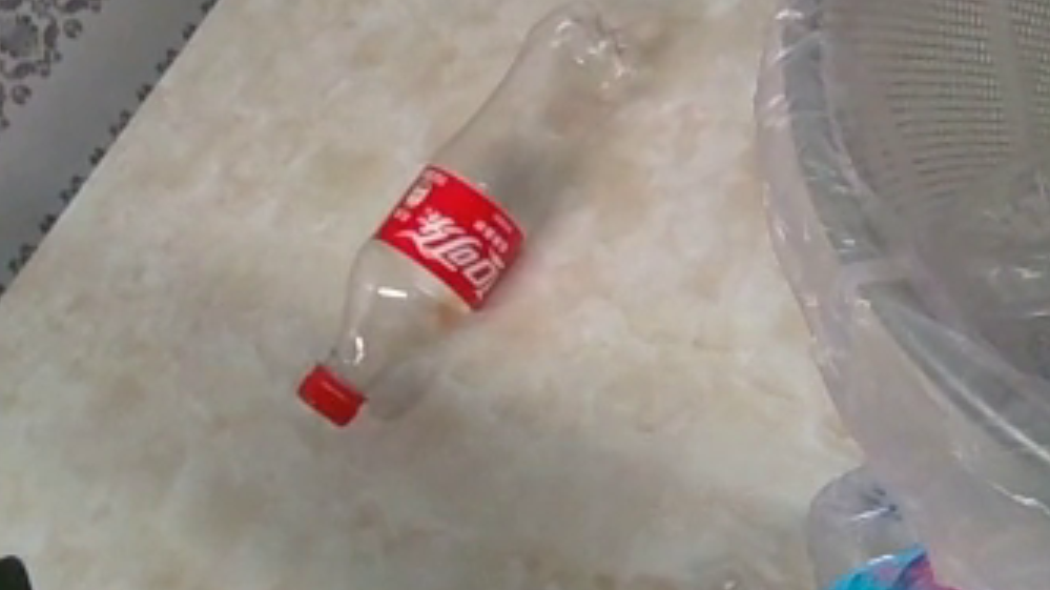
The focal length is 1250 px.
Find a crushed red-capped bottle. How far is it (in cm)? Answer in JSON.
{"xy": [477, 200], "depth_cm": 59.7}
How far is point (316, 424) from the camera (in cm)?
62.9
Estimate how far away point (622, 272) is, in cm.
60.3
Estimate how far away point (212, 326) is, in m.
0.70
